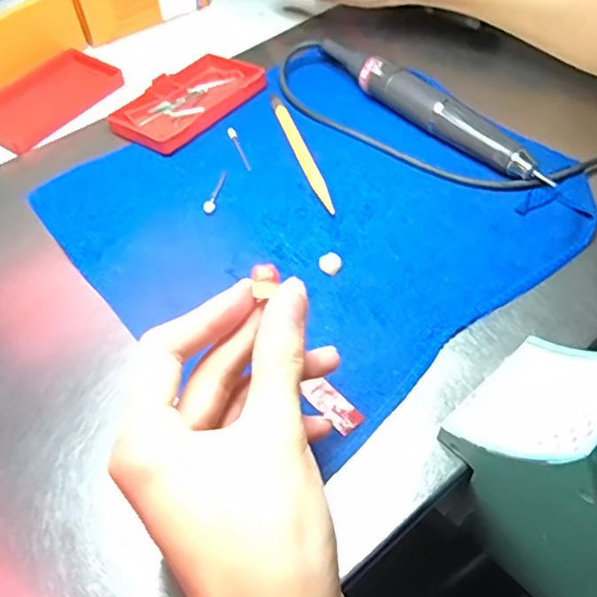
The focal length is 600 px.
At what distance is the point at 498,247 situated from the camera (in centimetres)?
35.9

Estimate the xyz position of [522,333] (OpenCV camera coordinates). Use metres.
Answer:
(0.121, 0.019, 0.323)

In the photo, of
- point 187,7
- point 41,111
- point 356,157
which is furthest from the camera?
point 187,7

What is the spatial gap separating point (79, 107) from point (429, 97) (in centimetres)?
26.9

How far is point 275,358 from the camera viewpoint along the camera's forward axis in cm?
23.2

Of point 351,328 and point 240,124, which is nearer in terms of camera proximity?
point 351,328

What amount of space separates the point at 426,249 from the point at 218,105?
199 millimetres

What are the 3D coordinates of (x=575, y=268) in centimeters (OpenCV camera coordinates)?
(16.3, -1.8, 35.1)

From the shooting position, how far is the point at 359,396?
305 mm

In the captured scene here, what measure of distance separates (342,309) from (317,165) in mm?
120

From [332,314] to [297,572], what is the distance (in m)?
0.167

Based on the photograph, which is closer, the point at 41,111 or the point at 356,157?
the point at 356,157

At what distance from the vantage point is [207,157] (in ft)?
1.396

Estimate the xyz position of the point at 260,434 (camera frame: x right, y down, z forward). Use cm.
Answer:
(-1.3, 4.9, 21.5)

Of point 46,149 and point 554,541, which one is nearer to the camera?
point 554,541

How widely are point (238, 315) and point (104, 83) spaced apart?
338mm

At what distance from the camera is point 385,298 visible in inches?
13.47

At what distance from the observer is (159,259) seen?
36.7 centimetres

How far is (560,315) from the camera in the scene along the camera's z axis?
13.08 inches

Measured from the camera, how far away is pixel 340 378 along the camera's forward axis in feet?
1.024

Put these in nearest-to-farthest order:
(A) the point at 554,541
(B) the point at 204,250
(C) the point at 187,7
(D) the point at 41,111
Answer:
(A) the point at 554,541, (B) the point at 204,250, (D) the point at 41,111, (C) the point at 187,7

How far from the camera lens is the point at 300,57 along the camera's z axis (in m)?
0.492

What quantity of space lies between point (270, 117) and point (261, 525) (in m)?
0.324
